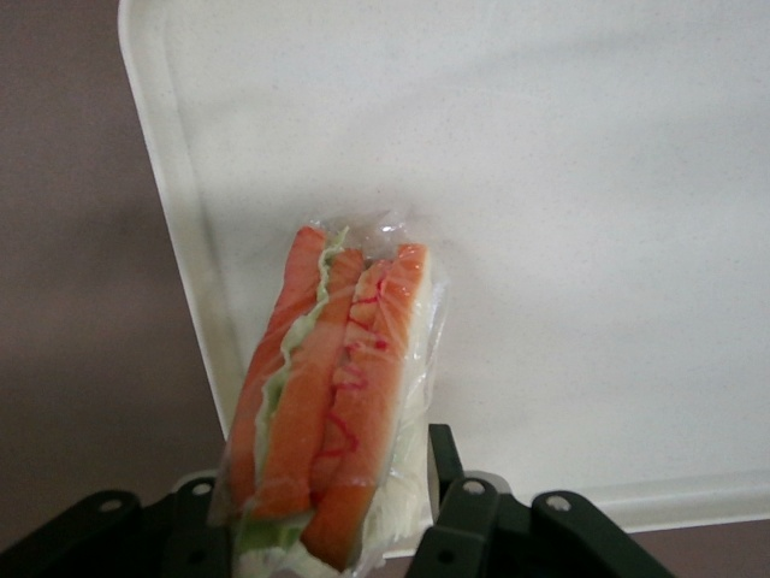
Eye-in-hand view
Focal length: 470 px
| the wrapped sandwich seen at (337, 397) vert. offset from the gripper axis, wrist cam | up: 3.1 cm |
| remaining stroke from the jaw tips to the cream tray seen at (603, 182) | 3.7 cm |
